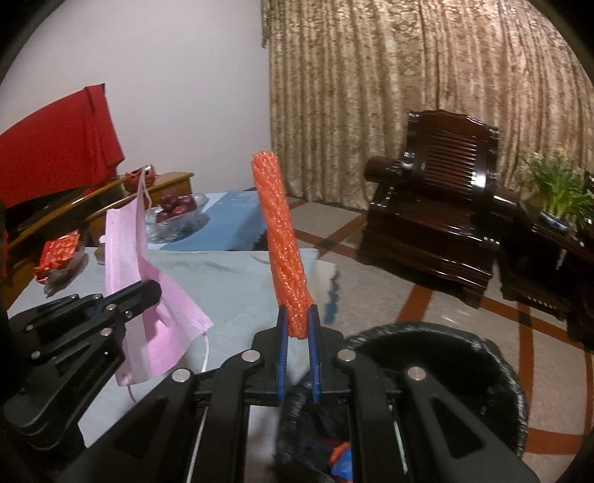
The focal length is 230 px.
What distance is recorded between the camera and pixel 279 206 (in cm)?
14.2

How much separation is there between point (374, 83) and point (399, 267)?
5.123ft

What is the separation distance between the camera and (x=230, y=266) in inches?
19.61

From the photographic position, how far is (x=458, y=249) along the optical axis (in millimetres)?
943

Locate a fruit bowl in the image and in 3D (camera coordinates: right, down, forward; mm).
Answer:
[175,212], at (-412, -138, 679)

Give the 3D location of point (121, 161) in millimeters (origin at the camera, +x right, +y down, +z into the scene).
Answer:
(-1152, -599, 1066)

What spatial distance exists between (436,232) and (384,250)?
1.081 ft

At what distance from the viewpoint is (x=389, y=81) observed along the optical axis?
1371mm

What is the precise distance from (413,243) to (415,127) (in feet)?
2.990

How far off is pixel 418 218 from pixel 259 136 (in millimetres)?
1964

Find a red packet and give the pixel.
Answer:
(58, 253)

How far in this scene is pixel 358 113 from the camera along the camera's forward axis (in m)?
1.730

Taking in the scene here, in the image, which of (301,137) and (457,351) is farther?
(301,137)

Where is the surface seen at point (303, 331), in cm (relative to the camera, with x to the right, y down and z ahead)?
(0.3, 4.2, 11.9)

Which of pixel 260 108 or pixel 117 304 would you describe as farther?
pixel 260 108

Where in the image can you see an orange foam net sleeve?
(282, 242)

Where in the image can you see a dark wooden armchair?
[438, 208]

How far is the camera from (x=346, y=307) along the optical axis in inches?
42.69

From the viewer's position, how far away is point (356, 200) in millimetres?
2149

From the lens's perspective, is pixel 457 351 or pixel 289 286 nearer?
pixel 289 286

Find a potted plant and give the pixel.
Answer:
(561, 190)

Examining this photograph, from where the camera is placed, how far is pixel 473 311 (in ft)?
3.037

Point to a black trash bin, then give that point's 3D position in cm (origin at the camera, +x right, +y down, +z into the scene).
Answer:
(438, 357), at (22.4, 16.5, 28.6)
